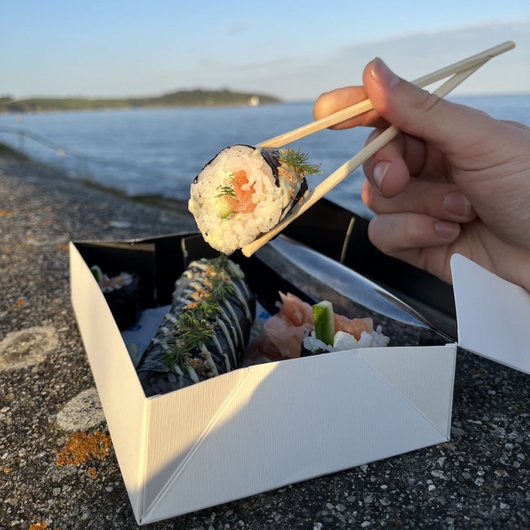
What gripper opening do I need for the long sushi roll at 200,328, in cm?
5.3 cm
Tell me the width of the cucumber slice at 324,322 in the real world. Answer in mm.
12 mm
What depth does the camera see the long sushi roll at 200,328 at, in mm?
420 mm
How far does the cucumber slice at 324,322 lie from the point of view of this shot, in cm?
42.0 cm
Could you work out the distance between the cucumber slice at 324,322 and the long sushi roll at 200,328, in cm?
7.4 cm
